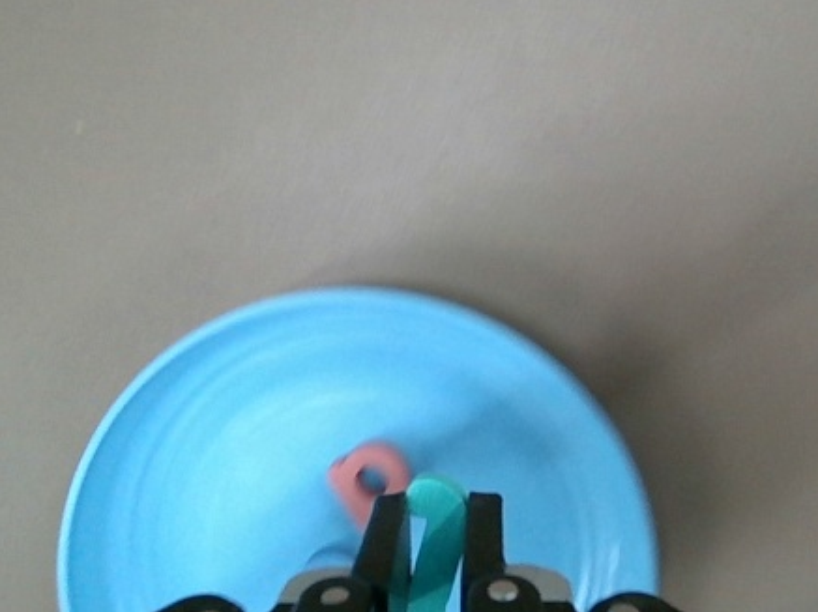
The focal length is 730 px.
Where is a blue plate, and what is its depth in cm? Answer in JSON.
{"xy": [199, 496], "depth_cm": 25.4}
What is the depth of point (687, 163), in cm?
24.9
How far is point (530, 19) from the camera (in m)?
0.245
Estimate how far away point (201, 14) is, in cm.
24.6
